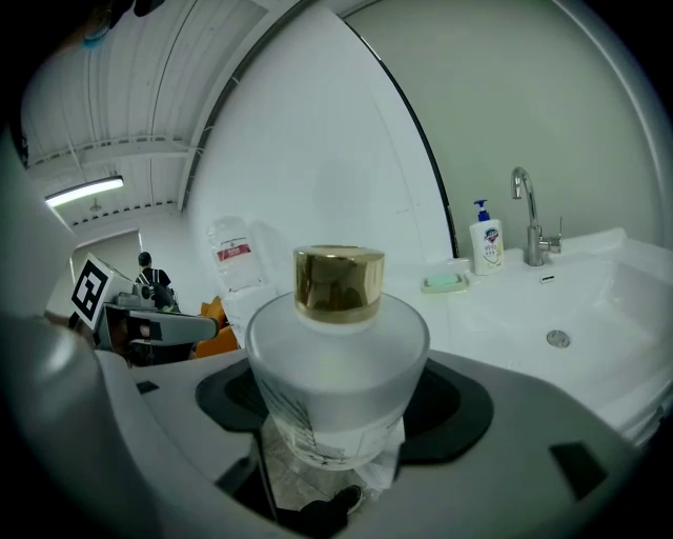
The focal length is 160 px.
**What is the direct line distance between the surface at (225,341) and the soap dish at (445,281)?**
1.624 m

**From where this photo was taken, how far away is the surface at (225,341)?**
1.165 m

**Give me the range from the camera to the soap dish at (445,281).**
0.394 m

**the depth at the surface at (241,142)?**
0.930 m

